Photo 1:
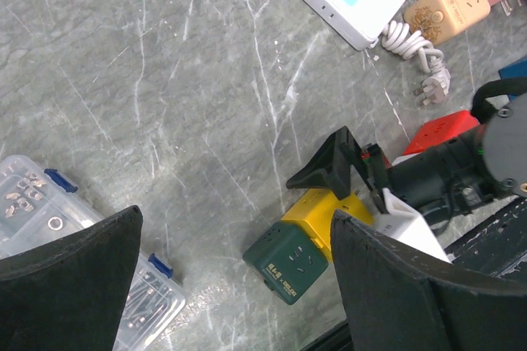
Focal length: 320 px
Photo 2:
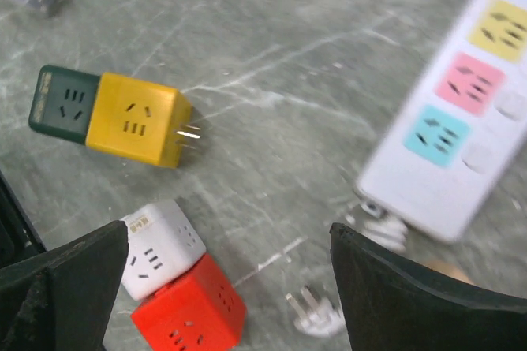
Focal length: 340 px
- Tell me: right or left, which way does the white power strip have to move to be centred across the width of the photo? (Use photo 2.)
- Left
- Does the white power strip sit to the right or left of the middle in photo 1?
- Right
